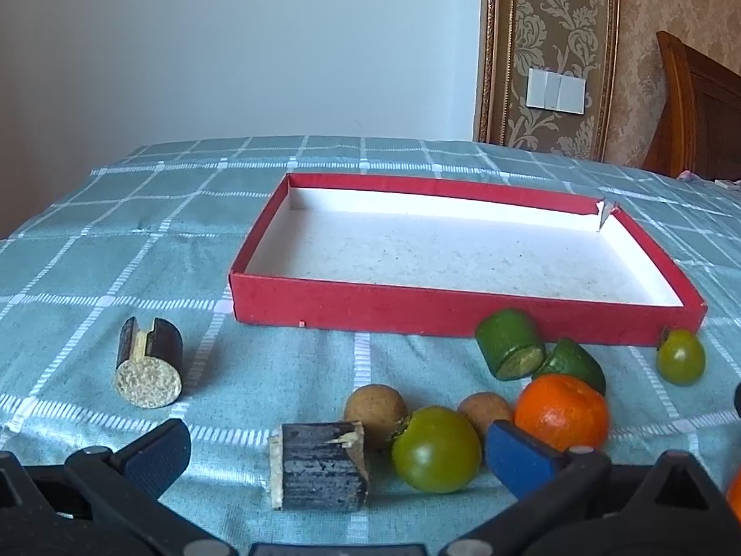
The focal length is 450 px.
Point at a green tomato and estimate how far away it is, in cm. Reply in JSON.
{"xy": [436, 455], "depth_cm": 16.0}
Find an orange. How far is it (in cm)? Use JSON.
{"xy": [557, 409], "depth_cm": 16.7}
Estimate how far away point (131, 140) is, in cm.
80.7
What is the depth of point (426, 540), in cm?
15.2
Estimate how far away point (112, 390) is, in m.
0.218
